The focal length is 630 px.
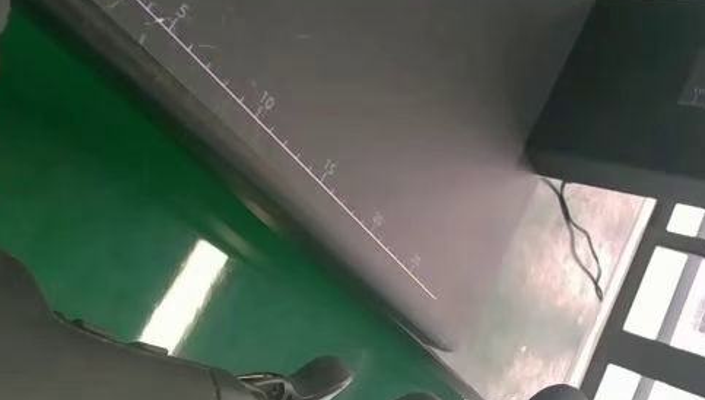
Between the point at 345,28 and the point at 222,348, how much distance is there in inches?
7.35

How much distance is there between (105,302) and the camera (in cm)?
29.9

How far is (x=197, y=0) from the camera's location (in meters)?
0.231

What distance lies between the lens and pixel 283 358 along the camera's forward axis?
391 mm

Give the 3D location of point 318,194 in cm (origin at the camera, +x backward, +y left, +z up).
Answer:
(-29.5, 1.5, 0.2)

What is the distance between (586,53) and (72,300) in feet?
1.187

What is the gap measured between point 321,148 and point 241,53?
5.9 cm

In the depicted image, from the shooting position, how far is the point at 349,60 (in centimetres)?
29.1

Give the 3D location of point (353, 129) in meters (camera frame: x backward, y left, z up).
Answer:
(-0.302, -0.002, 0.033)

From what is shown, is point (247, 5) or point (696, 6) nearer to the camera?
point (247, 5)

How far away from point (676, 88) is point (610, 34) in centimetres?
7.0

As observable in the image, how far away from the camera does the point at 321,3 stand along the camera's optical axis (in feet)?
0.896

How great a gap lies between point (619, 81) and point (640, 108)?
0.028 metres

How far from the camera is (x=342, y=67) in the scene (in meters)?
0.289

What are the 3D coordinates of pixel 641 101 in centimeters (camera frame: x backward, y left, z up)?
(-40.1, -19.0, 6.5)

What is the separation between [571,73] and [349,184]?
8.76 inches

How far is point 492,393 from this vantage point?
1.823 ft

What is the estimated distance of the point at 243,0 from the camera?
24.5cm

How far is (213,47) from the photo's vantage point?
0.786 ft
